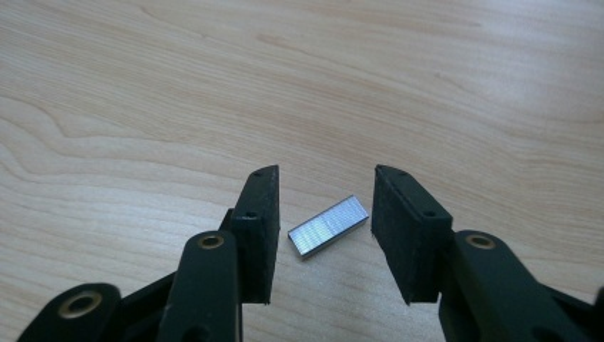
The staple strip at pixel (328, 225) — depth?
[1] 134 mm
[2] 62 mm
[1]
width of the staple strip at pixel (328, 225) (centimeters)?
1.2 cm
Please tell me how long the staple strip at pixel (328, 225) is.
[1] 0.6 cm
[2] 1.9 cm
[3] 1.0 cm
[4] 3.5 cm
[4]
